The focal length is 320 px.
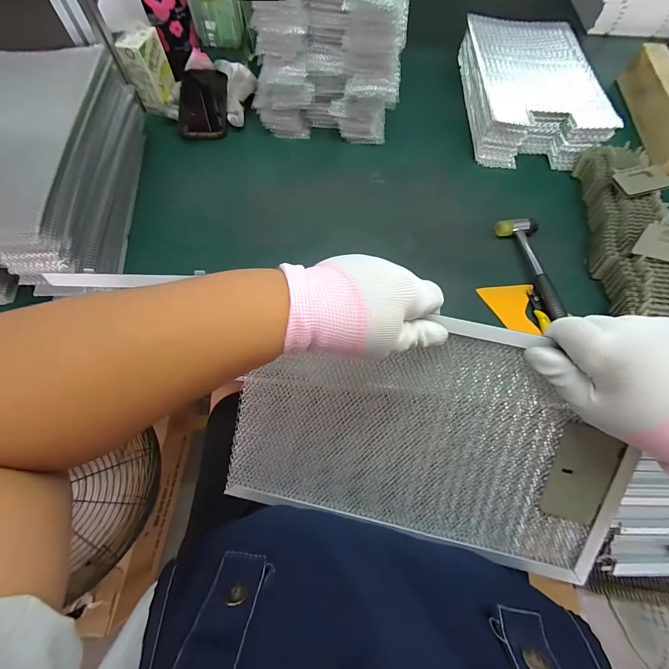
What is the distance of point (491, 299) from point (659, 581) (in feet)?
2.036

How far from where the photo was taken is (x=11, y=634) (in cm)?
12.2

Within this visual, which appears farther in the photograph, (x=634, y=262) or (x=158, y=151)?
(x=158, y=151)

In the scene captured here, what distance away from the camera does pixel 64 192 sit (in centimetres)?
37.5

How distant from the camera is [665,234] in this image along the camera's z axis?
42.4 cm

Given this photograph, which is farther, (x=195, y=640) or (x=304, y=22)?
(x=304, y=22)

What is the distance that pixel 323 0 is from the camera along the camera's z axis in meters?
0.442

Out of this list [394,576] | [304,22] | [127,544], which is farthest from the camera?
[127,544]

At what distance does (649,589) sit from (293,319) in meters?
0.861

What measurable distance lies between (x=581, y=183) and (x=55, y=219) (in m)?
0.779

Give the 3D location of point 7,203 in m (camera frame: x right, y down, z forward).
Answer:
(-0.542, -0.218, 0.535)

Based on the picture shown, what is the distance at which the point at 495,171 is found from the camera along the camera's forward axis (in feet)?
1.884

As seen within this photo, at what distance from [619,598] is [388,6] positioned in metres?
1.011

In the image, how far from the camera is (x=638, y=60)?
2.084 ft

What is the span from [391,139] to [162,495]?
1.046 metres

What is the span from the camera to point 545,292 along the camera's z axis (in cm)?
45.7

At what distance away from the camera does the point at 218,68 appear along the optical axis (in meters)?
0.612

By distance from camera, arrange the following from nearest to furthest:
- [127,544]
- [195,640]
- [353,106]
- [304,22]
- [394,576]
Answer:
[195,640] < [394,576] < [304,22] < [353,106] < [127,544]

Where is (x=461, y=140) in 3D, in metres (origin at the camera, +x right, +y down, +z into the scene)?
(0.234, -0.357, 0.595)

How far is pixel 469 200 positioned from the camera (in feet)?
1.805

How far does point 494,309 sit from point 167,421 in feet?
2.878

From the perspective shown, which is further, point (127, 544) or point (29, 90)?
point (127, 544)

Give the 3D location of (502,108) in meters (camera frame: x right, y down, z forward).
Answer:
(0.276, -0.371, 0.530)
